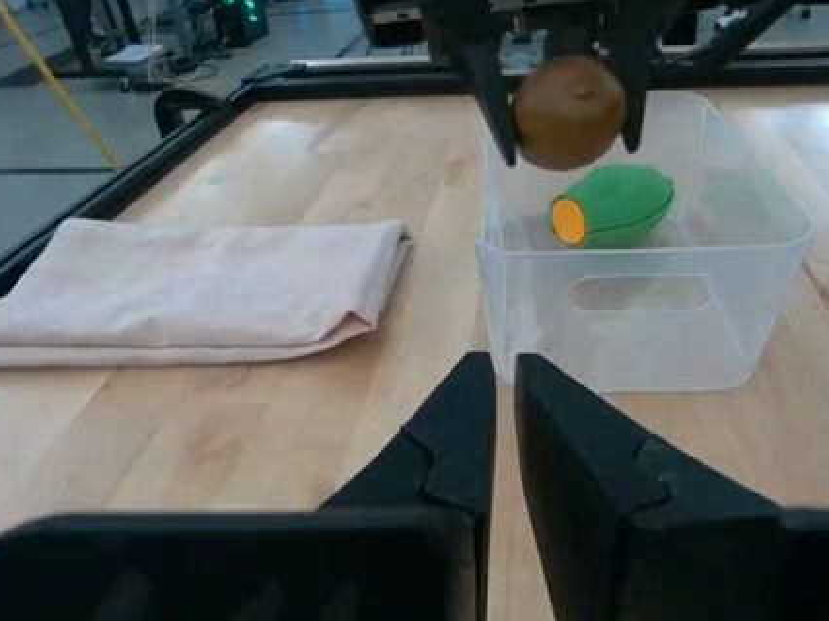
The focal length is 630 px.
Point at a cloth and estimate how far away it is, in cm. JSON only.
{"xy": [139, 292], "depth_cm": 36.7}
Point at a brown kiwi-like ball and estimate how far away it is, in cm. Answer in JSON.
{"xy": [571, 96], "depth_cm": 26.6}
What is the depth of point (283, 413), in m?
0.296
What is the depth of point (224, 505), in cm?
25.4
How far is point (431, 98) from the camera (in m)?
0.679
